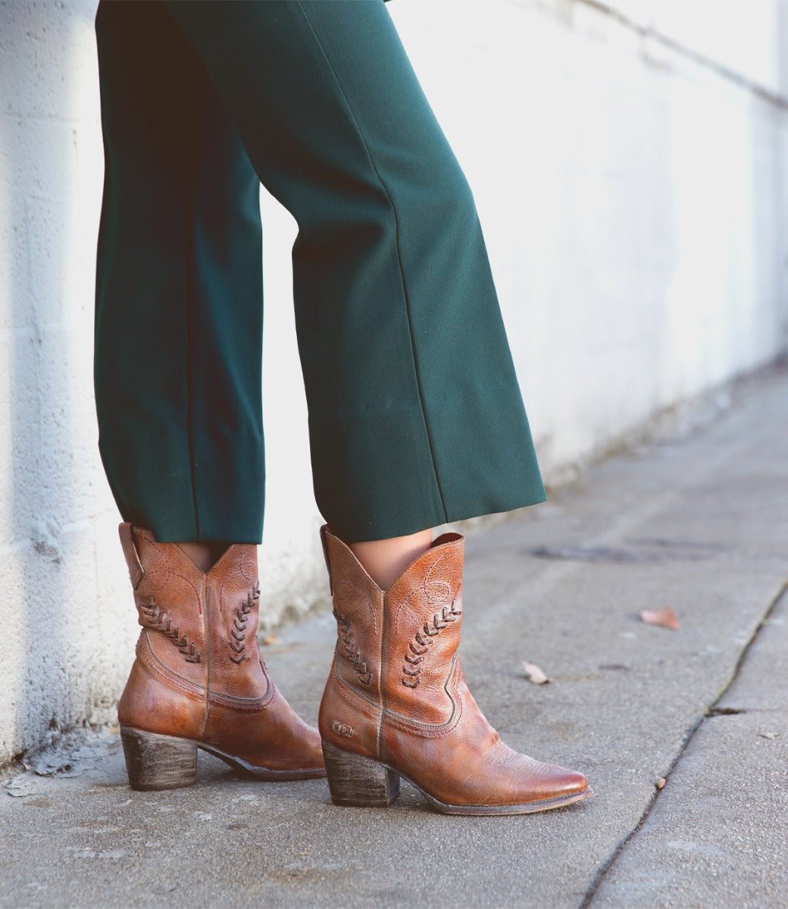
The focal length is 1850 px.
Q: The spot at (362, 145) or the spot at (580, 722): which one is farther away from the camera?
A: The spot at (580, 722).
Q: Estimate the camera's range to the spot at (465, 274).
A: ~5.8ft.
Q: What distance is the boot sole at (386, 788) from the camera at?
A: ~6.1ft.
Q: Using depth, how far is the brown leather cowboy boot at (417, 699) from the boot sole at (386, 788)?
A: ~0.3ft.
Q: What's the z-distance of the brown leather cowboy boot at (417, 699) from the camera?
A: ~6.0ft.
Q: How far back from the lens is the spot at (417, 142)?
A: ~5.7ft.
